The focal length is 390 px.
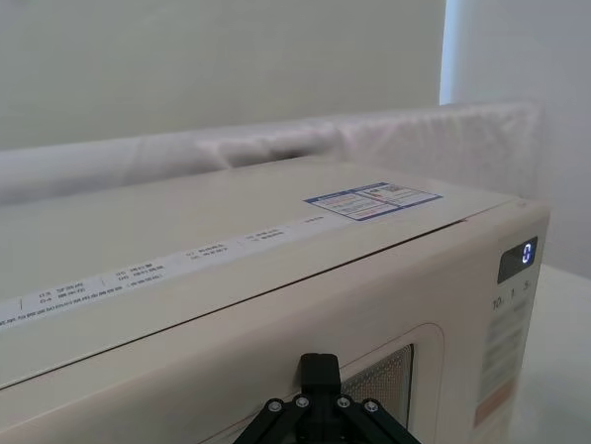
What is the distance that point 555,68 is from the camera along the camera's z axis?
759 mm

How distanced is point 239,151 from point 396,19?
47.3 centimetres

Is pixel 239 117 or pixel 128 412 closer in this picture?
pixel 128 412

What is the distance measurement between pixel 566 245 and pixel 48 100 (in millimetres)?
956

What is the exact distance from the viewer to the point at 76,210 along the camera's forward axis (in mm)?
310

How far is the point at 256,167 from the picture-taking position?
45.4 centimetres

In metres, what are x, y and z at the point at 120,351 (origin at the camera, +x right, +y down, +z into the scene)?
(-0.069, 0.051, 0.153)

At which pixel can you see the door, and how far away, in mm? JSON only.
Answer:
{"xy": [273, 364], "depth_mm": 166}

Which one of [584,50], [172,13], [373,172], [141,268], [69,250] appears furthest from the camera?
[584,50]

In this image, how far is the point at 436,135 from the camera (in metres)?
0.664

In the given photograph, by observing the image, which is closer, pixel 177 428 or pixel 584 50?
pixel 177 428

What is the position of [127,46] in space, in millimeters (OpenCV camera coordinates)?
(-204, -214, 475)

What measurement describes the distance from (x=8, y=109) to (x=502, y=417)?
1.895 ft

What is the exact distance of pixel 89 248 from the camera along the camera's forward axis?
232mm

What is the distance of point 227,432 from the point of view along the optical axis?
0.161 m

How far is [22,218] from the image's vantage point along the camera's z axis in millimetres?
294

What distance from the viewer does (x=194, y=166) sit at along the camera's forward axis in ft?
1.437

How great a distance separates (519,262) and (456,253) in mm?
86
